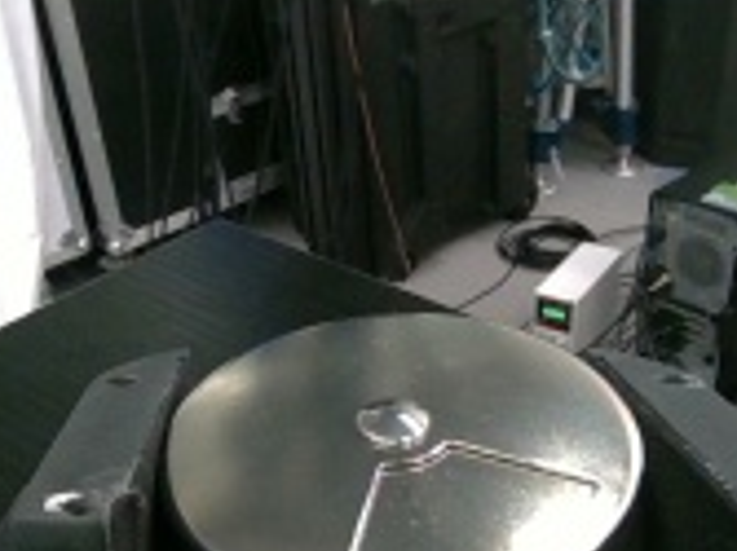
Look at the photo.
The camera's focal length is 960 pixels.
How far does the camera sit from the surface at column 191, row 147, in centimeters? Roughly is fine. 202 cm
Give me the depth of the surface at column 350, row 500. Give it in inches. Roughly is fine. 3 in
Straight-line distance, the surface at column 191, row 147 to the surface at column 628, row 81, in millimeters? 1017 mm
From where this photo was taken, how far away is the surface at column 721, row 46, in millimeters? 2166 mm
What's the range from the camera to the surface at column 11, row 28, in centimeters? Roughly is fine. 164 cm
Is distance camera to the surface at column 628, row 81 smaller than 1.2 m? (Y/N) N
